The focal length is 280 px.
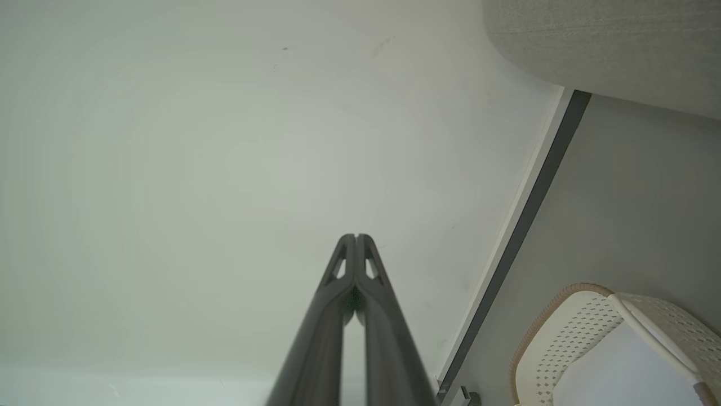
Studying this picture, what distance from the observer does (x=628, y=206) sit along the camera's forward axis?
45.3 cm

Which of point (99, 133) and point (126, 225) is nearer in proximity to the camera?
point (99, 133)

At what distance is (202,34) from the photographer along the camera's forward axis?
44.1 cm

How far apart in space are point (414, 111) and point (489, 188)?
25.3 cm

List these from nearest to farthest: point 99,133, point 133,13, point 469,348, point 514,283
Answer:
point 133,13 → point 99,133 → point 514,283 → point 469,348

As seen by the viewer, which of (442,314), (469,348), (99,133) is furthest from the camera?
(469,348)

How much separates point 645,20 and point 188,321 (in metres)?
1.019

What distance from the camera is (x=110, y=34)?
0.429 meters

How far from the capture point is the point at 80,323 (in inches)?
30.41

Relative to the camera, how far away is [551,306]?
1.403 ft

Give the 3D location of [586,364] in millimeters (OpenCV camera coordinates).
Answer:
(394, 245, 462)

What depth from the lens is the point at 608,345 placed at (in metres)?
0.431

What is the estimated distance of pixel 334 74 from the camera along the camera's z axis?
484 mm

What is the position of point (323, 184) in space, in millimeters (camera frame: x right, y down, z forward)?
(-79, -86, 593)

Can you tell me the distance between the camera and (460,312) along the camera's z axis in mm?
840

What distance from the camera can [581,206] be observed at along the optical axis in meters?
0.545

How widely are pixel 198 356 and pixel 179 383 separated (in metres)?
0.192

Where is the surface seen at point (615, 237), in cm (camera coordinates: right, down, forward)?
(45.3, 2.3, 47.2)

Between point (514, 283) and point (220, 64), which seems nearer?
point (220, 64)

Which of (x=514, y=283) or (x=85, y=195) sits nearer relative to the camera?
(x=85, y=195)

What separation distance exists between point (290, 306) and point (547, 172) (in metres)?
0.730

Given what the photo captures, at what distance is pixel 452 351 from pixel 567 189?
2.050 feet

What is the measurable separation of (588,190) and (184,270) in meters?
0.934
